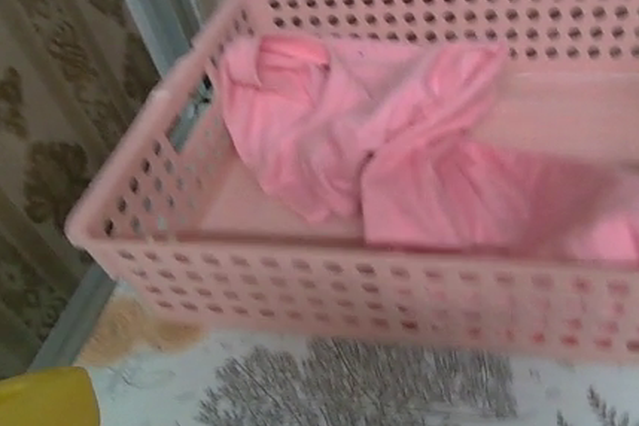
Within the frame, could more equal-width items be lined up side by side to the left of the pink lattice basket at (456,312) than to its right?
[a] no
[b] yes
b
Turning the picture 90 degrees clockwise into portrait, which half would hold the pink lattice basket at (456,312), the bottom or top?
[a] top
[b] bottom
b
